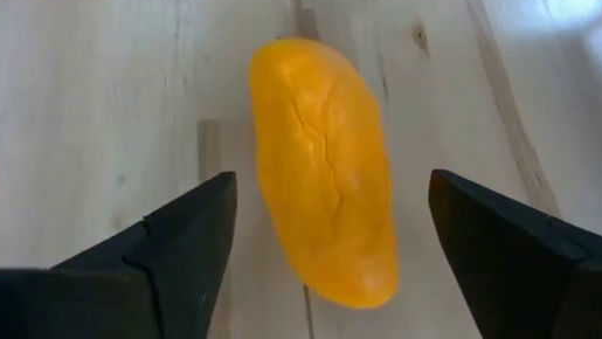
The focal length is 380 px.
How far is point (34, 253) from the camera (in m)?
0.16
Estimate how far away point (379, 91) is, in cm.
20.6
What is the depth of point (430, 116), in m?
0.20
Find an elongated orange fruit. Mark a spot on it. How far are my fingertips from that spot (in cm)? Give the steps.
Where the fingertips would meet: pixel (344, 191), depth: about 10.9 cm
Elongated orange fruit: pixel (326, 168), depth: about 13.7 cm
Ahead = object depth - fingertip depth = 13.7 - 10.9 = 2.8 cm
Right of the fingertips: about -0.3 cm
Down from the fingertips: about -0.3 cm
Distance = sqrt(ahead^2 + right^2 + down^2) = sqrt(2.8^2 + (-0.3)^2 + (-0.3)^2) = 2.8 cm
